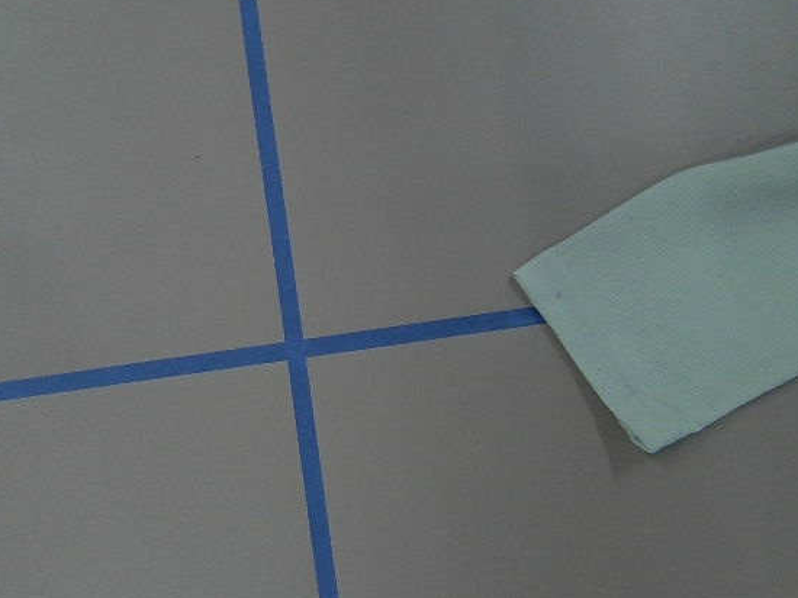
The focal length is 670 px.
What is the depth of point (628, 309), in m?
0.361
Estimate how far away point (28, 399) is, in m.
0.363
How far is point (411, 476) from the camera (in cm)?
35.6
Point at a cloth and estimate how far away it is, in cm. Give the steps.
Position in the image: (672, 298)
Edge pixels: (649, 189), (761, 393)
Apparent size = sqrt((761 - 649)^2 + (393 - 189)^2) = 233 px
True size: about 12.3 cm
Depth = focal length * true size / apparent size = 670 * 12.3 / 233 = 35.4 cm
